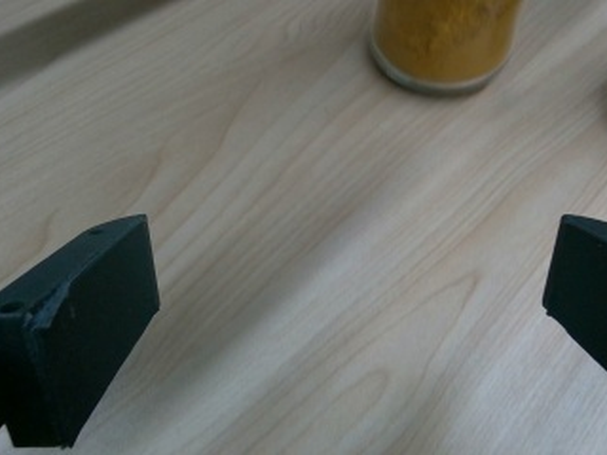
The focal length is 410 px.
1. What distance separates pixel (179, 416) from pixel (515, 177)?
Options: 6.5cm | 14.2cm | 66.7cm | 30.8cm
14.2cm
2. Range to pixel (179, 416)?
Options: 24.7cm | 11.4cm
11.4cm
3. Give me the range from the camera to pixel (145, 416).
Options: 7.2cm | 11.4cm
11.4cm
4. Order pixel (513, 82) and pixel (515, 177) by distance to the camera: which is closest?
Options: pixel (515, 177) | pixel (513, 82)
pixel (515, 177)
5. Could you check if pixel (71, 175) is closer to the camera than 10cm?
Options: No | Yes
No
